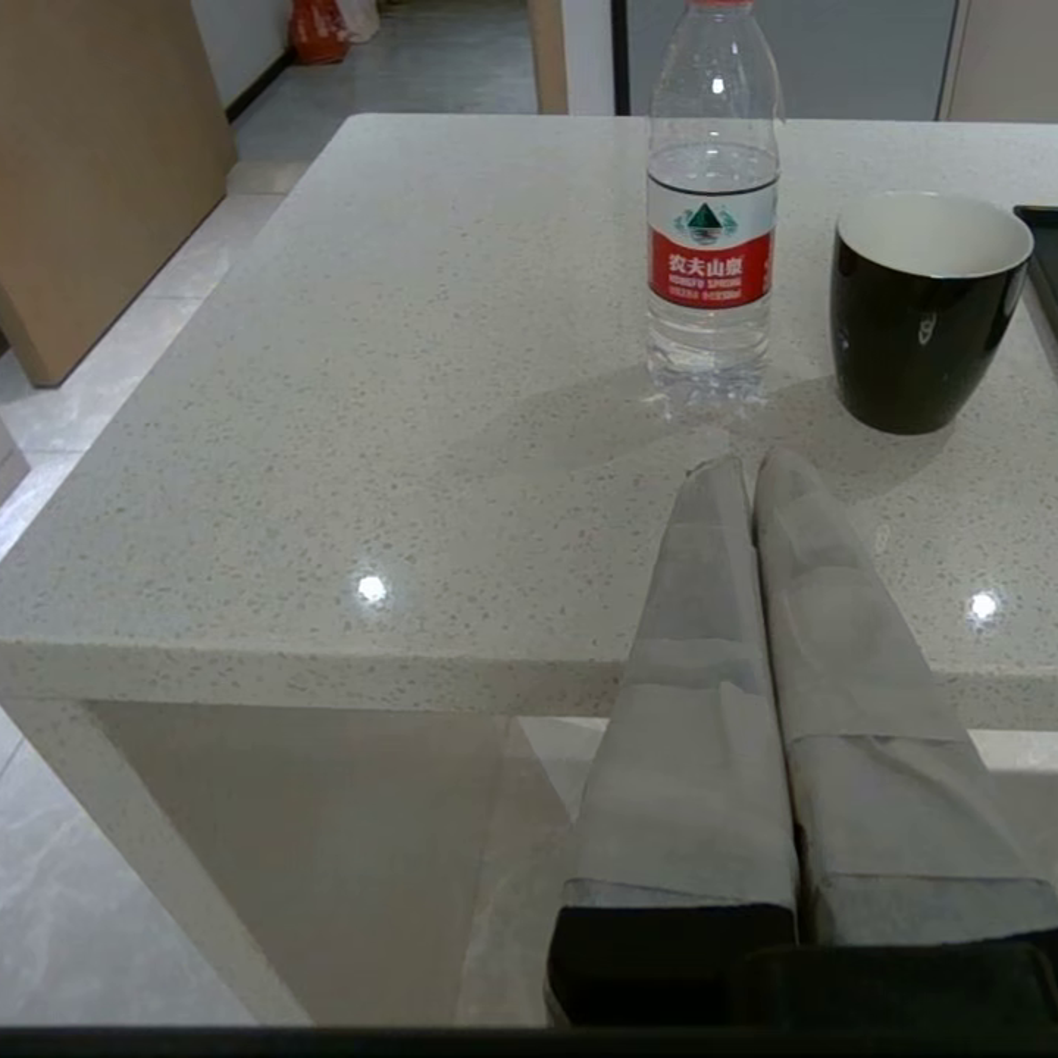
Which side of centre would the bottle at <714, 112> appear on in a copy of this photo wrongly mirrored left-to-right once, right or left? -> left
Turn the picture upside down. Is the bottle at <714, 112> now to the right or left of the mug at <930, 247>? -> right
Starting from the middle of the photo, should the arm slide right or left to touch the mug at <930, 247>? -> right
